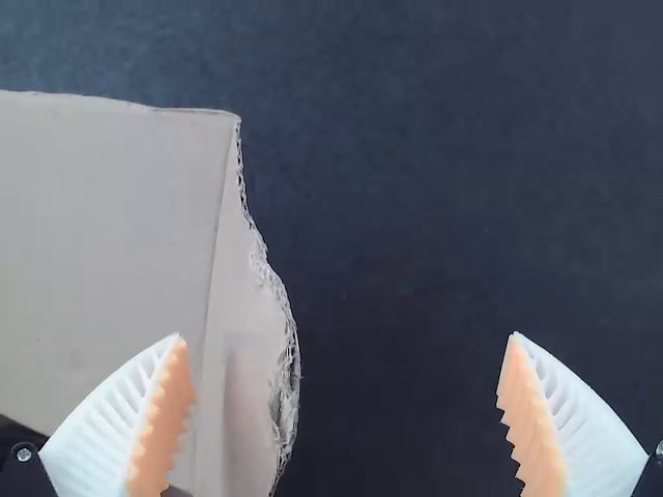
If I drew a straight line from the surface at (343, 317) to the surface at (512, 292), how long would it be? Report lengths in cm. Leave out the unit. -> 9
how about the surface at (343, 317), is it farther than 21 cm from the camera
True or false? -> True
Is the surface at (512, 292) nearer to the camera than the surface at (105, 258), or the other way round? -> surface at (105, 258)
